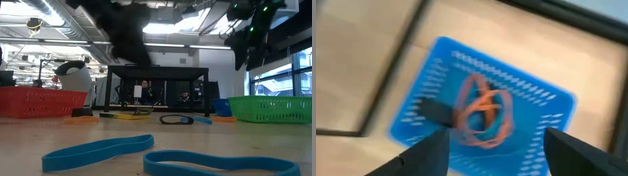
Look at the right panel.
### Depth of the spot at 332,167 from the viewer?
0.256 meters

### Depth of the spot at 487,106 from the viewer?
0.251 meters

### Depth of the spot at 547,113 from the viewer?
0.254 meters

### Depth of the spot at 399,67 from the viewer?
0.285 meters

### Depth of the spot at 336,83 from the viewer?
0.280 meters

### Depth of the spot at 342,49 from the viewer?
0.291 meters

